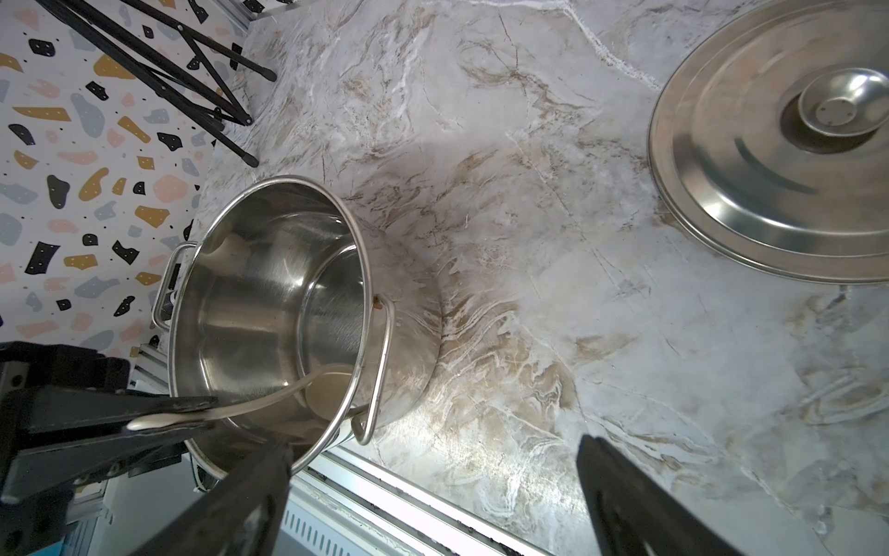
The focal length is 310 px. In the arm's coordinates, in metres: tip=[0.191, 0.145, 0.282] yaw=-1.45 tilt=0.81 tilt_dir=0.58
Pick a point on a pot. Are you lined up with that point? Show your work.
Pot: at (269, 269)
Spot straight below the gripper: (545, 387)
Error right in the picture ≈ -0.338 m
Error up in the picture ≈ 0.134 m
Picture right, in the arm's axes = (cos(yaw), sin(yaw)) = (cos(-1.45), sin(-1.45)) = (0.121, -0.993)
Picture up, in the arm's axes = (-sin(yaw), cos(yaw)) = (0.993, 0.121)
Move = error right × picture right + error up × picture up = -0.338 × (0.121, -0.993) + 0.134 × (0.993, 0.121) = (0.092, 0.352) m
New position = tip + move = (0.191, 0.145) + (0.092, 0.352) = (0.283, 0.497) m
Distance to move = √(0.092² + 0.352²) = 0.364 m
Lined up (within 0.02 m)? 0.364 ≥ 0.02, so no
